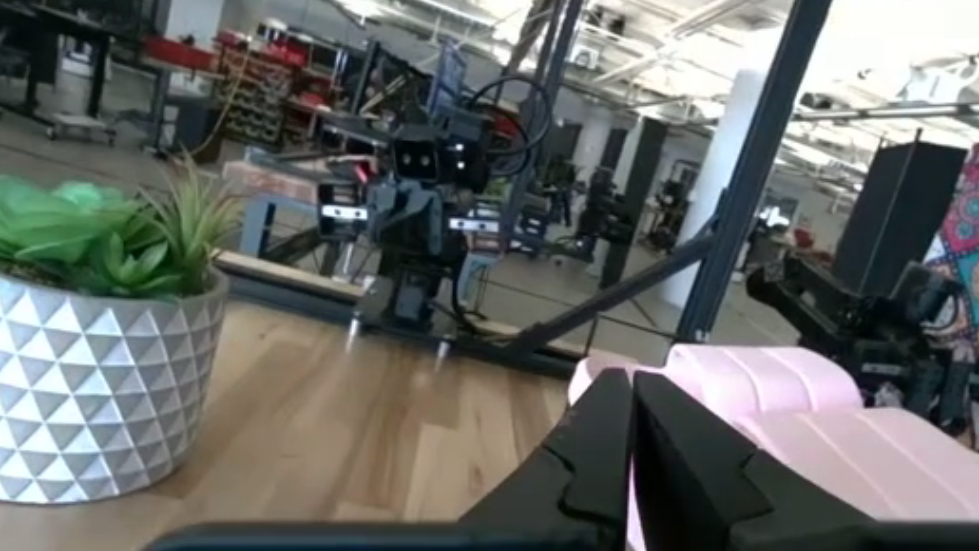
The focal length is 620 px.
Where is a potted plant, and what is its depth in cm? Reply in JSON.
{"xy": [99, 289], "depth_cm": 33.0}
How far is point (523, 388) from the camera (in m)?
0.72
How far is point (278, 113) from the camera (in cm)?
505.3
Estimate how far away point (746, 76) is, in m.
4.98
